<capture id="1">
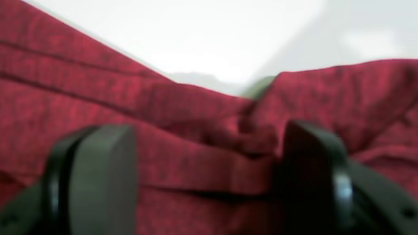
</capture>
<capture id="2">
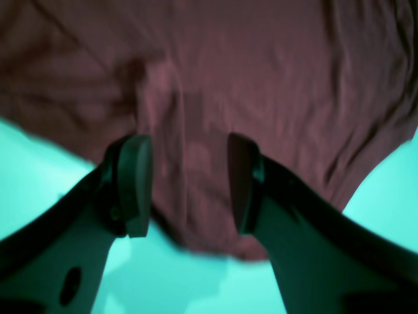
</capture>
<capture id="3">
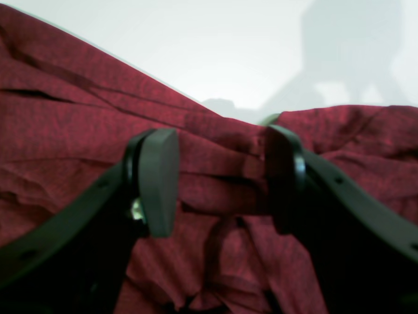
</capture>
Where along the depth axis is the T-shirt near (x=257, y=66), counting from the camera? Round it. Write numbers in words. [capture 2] Twenty-two centimetres.
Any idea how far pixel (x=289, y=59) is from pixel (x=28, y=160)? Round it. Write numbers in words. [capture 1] Ten centimetres.
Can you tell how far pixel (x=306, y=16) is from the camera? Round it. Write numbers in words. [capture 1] Sixteen centimetres.
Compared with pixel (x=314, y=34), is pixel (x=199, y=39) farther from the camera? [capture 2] Nope.
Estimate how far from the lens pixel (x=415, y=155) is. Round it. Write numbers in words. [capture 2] Thirty-two centimetres.
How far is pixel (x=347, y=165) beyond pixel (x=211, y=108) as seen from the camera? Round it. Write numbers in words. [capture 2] Six centimetres.
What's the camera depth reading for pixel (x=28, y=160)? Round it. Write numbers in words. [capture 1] Fifteen centimetres.
